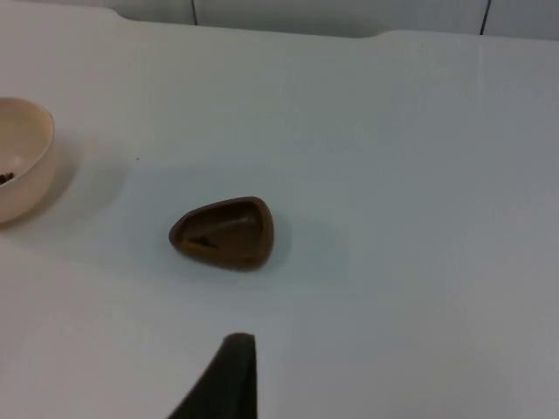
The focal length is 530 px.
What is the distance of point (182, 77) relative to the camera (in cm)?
67.4

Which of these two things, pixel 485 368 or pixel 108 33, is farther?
pixel 108 33

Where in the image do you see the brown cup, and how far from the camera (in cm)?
(224, 233), 49.6 cm

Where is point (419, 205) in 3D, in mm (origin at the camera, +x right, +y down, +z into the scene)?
(136, -19, 514)

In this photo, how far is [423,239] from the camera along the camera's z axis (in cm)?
48.7

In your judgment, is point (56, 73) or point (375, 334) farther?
point (56, 73)

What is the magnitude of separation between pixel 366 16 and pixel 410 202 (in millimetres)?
332

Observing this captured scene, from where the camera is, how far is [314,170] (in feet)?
1.811

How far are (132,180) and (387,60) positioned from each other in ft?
1.161

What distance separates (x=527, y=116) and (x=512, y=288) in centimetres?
23.9

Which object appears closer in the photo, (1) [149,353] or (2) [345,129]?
(1) [149,353]

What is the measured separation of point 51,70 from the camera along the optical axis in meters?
0.696

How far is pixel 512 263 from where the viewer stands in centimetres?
46.5

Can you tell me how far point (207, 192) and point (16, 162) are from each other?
0.691 feet

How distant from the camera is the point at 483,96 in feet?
2.034

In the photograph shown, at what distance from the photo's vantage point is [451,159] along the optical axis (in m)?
0.554

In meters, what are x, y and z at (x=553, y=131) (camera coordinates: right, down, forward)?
(0.294, -0.100, 0.575)

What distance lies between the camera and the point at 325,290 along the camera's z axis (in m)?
0.455
